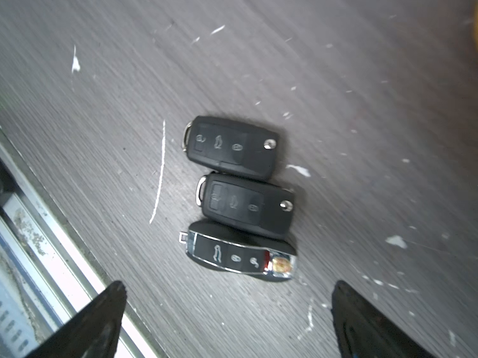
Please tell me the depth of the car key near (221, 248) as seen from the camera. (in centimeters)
approx. 14.0 centimeters

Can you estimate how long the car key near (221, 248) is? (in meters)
approx. 0.089 meters

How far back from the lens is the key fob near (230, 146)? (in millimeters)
approx. 141 millimeters

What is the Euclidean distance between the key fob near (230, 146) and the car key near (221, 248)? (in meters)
approx. 0.063 meters

